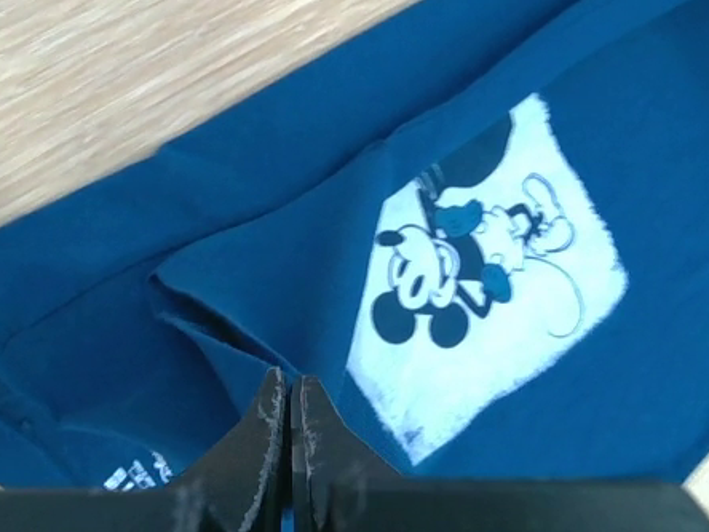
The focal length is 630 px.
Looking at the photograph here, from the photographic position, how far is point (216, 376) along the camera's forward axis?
0.987 ft

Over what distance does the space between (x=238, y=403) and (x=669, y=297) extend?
282mm

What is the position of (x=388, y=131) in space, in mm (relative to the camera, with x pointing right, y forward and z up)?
(18, 349, 72)

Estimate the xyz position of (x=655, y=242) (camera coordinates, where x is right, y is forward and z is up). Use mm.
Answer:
(188, 408, 14)

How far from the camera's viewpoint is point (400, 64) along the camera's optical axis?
1.160ft

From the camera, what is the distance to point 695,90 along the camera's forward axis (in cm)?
42.8

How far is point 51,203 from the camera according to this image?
0.940ft

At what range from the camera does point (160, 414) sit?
29.3 cm

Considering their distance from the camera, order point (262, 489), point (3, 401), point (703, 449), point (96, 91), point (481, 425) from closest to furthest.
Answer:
point (262, 489) → point (3, 401) → point (96, 91) → point (481, 425) → point (703, 449)

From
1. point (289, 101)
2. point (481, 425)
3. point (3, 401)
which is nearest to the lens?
point (3, 401)

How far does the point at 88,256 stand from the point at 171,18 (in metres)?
0.127

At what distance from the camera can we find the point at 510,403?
1.192 ft

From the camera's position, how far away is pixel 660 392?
400mm

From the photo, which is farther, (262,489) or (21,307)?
(21,307)

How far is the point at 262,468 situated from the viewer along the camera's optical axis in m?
0.086

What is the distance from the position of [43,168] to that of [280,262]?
0.398 ft

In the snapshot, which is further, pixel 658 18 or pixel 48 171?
pixel 658 18

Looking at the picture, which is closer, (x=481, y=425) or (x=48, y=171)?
(x=48, y=171)

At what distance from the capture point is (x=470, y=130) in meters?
0.366

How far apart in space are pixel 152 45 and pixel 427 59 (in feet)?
0.488

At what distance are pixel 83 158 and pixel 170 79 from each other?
59 mm

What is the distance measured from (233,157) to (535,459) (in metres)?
0.240

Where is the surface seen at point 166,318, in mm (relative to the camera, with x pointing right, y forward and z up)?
(-90, 295, -25)
